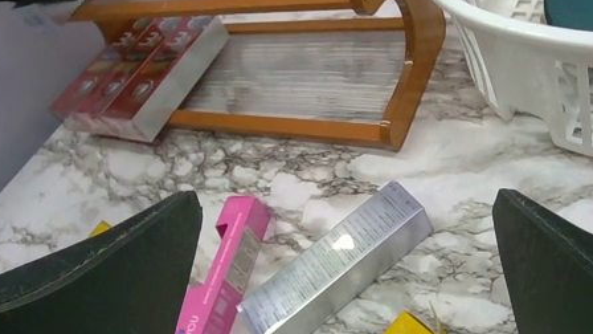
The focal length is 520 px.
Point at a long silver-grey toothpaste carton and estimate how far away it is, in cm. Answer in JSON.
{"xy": [306, 292], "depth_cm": 40.8}
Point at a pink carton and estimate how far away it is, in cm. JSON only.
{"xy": [209, 308], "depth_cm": 42.9}
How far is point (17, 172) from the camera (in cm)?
75.1
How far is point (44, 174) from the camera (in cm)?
70.1
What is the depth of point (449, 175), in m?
0.48
